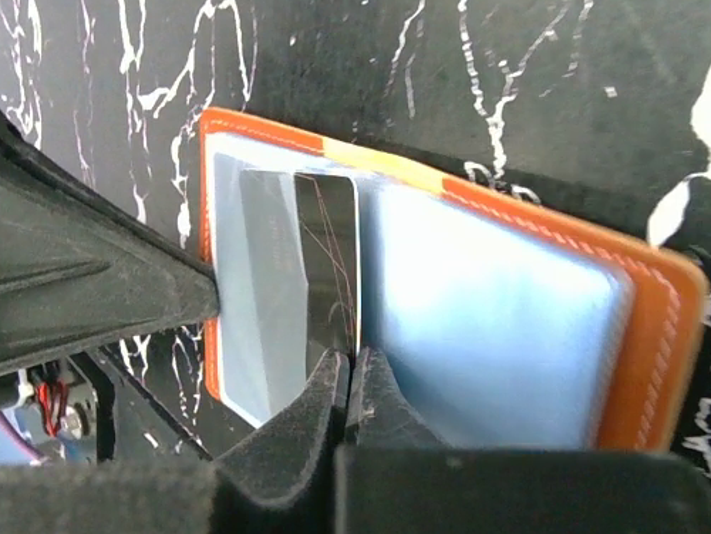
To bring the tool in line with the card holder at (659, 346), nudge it right.
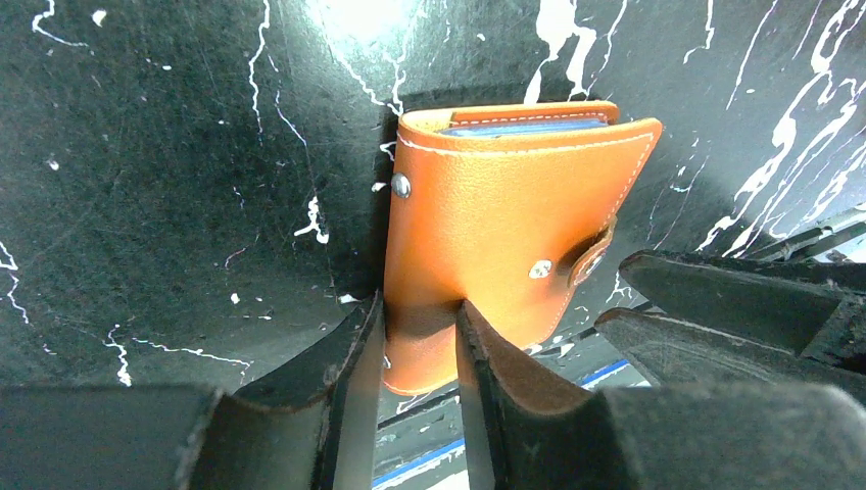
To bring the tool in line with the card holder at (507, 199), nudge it right.
